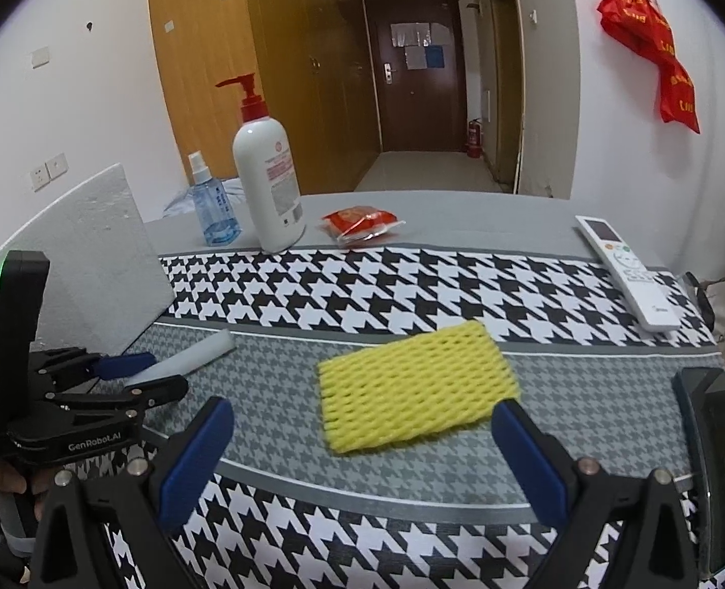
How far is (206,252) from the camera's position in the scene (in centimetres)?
37.3

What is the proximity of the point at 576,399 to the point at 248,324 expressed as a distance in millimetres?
253

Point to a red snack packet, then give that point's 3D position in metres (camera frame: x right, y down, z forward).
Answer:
(361, 223), at (-0.001, -0.072, 0.311)

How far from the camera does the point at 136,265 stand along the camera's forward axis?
0.24 meters

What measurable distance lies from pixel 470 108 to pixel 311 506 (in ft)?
12.55

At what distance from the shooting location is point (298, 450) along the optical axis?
0.16 metres

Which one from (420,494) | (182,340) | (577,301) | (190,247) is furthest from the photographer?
(190,247)

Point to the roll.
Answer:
(198, 355)

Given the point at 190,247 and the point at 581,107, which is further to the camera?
the point at 581,107

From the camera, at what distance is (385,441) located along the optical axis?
146mm

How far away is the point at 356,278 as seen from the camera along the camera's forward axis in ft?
0.92

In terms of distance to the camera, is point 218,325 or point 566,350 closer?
point 566,350

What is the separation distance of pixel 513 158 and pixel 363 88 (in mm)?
1604

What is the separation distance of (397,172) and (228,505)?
3038 millimetres

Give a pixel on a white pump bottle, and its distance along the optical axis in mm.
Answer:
(270,182), 290 mm

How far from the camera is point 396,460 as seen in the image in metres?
0.15

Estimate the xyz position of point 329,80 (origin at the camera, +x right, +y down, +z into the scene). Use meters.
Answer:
(-0.227, -1.496, 1.795)

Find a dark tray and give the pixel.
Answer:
(718, 463)

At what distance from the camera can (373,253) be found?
0.31m

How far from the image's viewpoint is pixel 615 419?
0.445 feet

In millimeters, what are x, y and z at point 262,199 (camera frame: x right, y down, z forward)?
(-100, -97, 295)

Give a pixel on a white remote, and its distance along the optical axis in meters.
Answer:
(625,274), 0.212 meters

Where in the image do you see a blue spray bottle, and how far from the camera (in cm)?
[213,202], 35.1 cm
